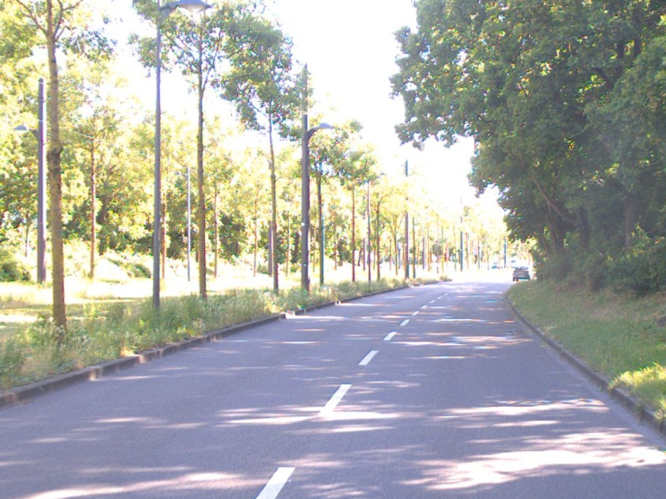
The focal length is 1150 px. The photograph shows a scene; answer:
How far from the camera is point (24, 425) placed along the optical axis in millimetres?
11031

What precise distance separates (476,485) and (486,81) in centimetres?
2533

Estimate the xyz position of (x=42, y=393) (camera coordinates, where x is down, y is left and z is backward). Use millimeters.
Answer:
(1530, 3226, -13176)

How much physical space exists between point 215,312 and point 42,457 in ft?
51.8

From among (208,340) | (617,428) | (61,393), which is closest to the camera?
(617,428)

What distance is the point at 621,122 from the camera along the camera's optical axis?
2293cm

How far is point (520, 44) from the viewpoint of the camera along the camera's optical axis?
31981 mm

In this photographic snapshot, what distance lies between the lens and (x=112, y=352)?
55.4 feet

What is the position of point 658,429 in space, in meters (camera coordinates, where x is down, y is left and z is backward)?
(1.65, -3.12, -10.73)

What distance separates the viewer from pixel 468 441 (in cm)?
989

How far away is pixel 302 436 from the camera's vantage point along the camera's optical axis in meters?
10.3

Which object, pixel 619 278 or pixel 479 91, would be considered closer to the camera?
pixel 619 278

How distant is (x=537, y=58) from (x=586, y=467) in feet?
59.4

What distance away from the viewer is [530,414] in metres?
11.8

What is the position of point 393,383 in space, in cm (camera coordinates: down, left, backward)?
(168, -79, -1507)

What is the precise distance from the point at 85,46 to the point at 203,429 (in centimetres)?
1002

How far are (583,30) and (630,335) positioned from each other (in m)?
8.90

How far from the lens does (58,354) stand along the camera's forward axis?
14991 millimetres

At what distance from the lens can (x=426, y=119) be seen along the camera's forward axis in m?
38.9

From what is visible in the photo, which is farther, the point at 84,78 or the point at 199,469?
the point at 84,78

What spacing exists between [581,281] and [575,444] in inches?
1189

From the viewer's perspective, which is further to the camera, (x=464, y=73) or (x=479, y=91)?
(x=464, y=73)

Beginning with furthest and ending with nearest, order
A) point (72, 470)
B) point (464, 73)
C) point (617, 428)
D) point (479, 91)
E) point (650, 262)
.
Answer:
point (464, 73) > point (479, 91) > point (650, 262) > point (617, 428) > point (72, 470)
